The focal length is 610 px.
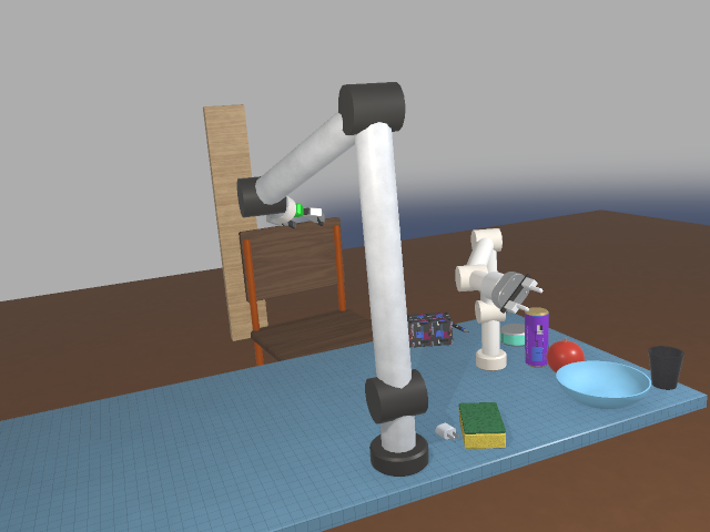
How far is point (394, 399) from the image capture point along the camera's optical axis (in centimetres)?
101.4

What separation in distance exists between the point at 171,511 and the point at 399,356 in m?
0.45

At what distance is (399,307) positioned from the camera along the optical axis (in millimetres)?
1006

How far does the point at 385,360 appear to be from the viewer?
40.07 inches

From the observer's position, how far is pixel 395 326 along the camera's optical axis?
3.300 ft

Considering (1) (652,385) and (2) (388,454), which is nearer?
(2) (388,454)

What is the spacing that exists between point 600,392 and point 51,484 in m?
1.08

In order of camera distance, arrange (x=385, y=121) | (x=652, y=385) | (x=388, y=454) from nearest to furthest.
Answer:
(x=385, y=121) → (x=388, y=454) → (x=652, y=385)

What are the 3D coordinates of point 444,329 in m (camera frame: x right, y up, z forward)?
(0.235, -0.167, 1.600)

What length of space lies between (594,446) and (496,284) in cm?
138.4

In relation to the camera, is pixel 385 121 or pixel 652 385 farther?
pixel 652 385

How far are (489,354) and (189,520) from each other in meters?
0.77

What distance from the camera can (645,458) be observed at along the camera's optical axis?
215.3 centimetres

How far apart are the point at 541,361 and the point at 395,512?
32.66 inches

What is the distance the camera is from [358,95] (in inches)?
36.67

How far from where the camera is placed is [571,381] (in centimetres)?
130.8

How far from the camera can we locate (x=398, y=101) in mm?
950

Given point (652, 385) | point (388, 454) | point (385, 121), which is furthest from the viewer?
point (652, 385)

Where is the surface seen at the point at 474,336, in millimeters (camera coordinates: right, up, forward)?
(325, -192, 1660)

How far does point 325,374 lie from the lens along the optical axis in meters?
1.48

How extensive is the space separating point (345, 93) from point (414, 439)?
59.4 cm

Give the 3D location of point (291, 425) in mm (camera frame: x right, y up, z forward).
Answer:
(-130, -325, 1243)

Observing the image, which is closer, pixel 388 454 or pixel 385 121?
pixel 385 121
